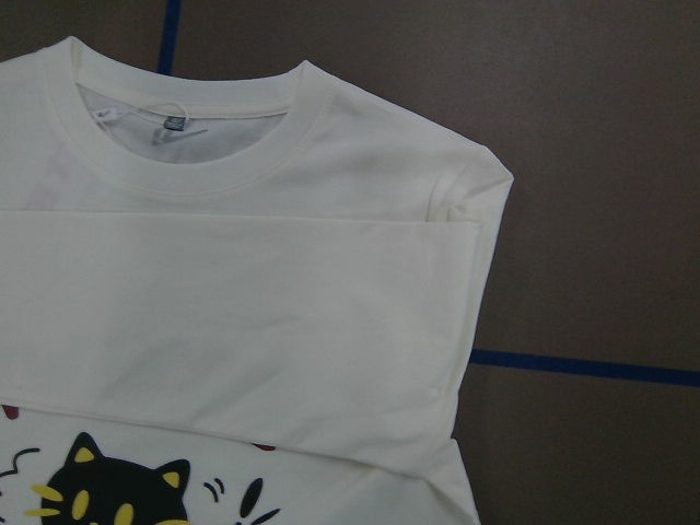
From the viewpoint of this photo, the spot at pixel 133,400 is 33.3 cm away.
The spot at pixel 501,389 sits 33.3 cm from the camera.
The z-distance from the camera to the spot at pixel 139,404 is 33.3 cm.
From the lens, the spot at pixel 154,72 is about 35.4 cm away.
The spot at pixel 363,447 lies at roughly 32.6 cm from the camera.
